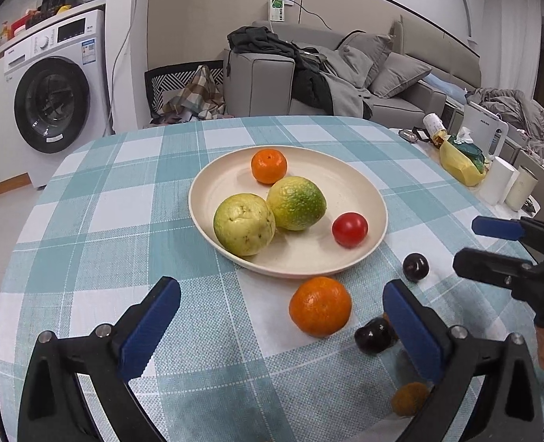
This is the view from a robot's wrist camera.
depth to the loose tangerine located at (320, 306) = 141 mm
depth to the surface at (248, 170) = 292 mm
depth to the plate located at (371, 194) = 253 mm
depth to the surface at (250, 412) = 115 mm
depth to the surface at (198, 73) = 1265 mm
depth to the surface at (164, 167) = 303 mm
